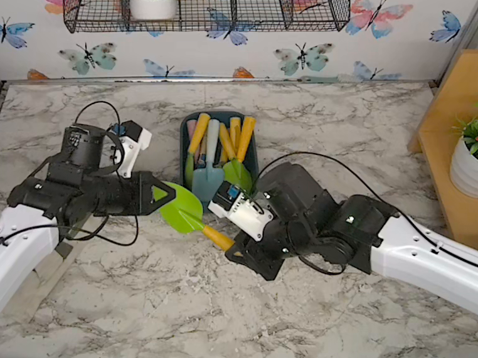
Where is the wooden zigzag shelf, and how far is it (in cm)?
(454, 80), 92.1 cm
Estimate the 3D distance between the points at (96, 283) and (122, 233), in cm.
11.0
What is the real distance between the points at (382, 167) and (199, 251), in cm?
46.5
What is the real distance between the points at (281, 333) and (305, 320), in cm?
5.0
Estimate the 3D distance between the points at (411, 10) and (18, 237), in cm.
99.3
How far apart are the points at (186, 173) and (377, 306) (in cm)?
44.0
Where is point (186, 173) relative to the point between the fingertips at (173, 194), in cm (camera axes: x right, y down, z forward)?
1.8, -1.6, 19.0
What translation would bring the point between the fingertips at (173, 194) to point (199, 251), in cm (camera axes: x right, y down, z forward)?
4.5, 13.5, 14.5
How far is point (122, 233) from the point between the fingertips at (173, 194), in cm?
23.1
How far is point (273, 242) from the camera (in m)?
0.67
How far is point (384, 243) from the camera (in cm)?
52.5
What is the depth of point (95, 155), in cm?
65.7
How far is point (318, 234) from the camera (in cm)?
58.8
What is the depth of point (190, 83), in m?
1.26
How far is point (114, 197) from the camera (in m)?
0.69
